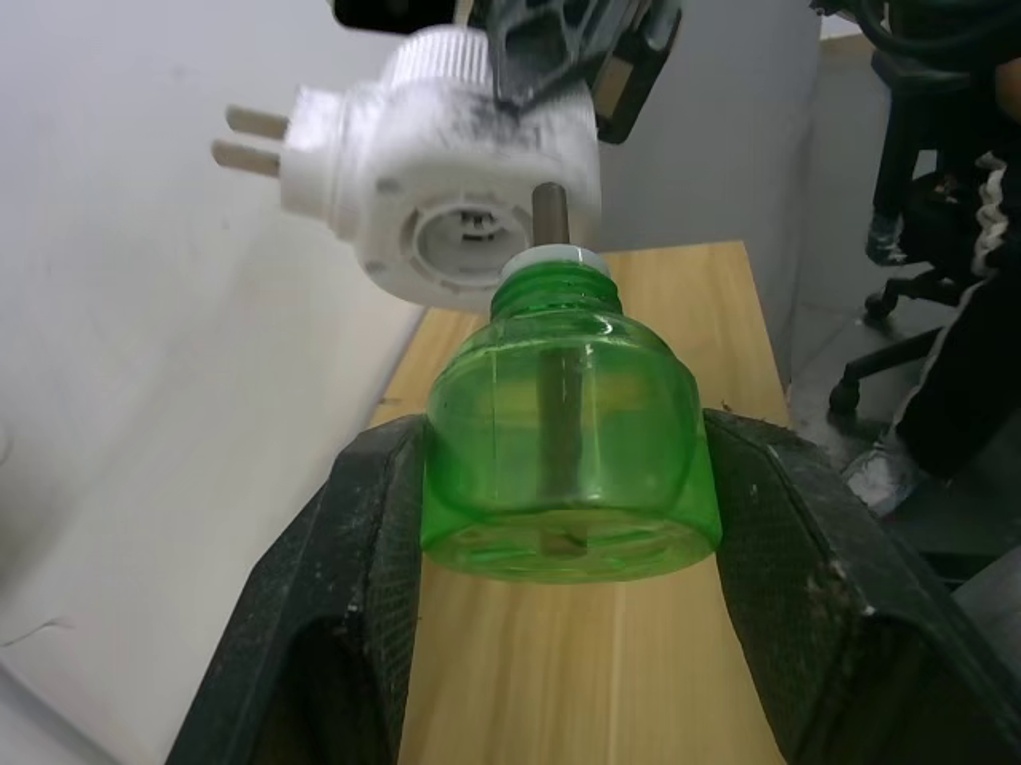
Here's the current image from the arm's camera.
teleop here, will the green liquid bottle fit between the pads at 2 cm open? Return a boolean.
false

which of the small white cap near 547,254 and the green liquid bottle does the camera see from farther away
the small white cap

